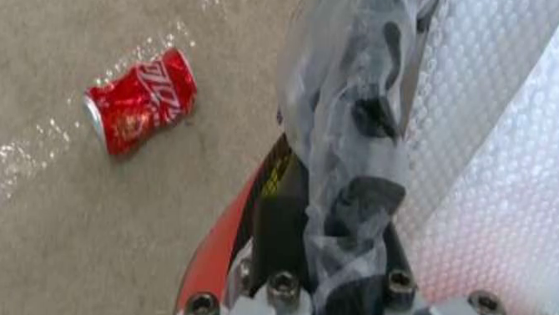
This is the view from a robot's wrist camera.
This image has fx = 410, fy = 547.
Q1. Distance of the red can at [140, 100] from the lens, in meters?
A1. ~0.480 meters.

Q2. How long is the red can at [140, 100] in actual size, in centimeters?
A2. ~11.9 centimeters.

